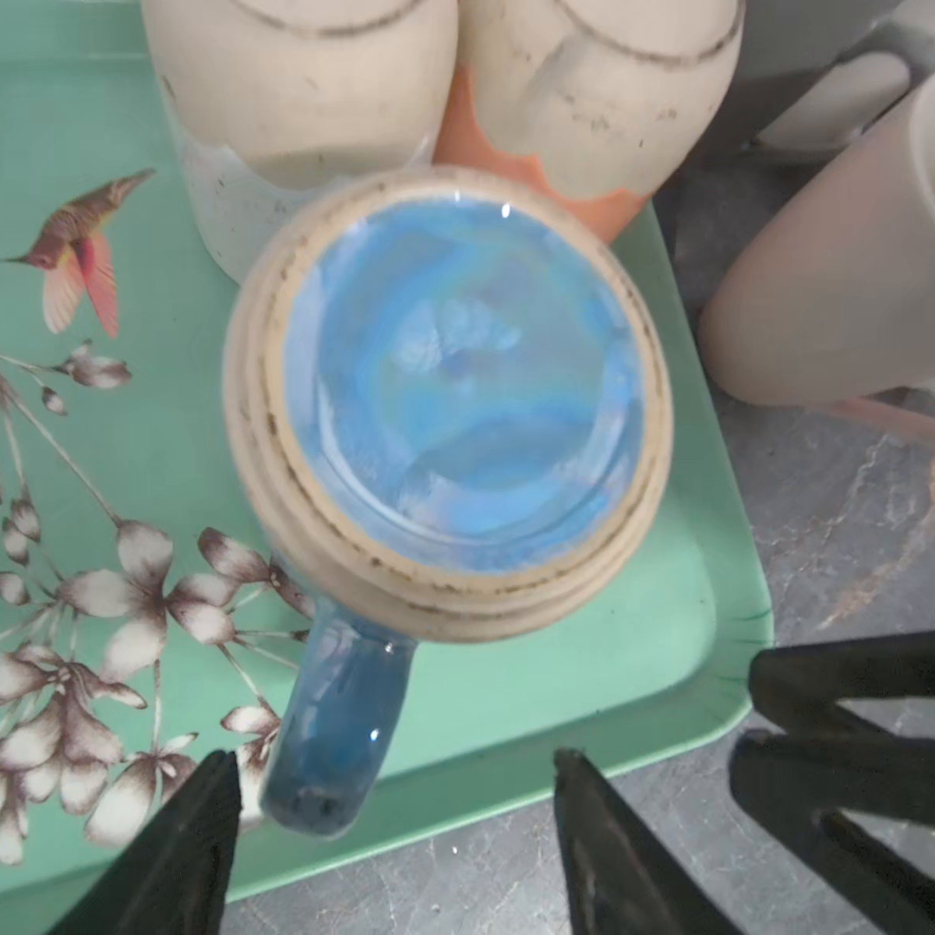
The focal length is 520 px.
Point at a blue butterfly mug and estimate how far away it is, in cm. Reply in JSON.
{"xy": [446, 375], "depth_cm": 9.0}
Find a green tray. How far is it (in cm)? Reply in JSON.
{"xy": [5, 95], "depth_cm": 20.6}
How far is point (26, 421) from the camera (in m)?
0.183
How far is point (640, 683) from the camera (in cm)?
20.5
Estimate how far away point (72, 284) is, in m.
0.195
